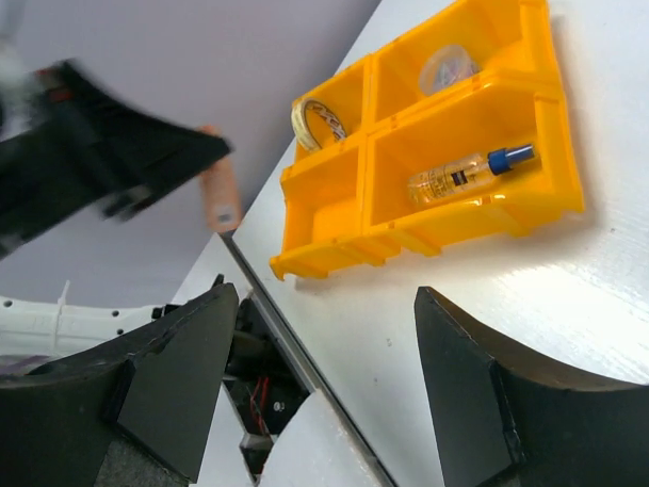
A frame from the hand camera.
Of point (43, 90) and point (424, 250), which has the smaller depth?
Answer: point (43, 90)
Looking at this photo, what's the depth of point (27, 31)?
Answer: 20.6in
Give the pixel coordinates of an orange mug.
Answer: not in this picture
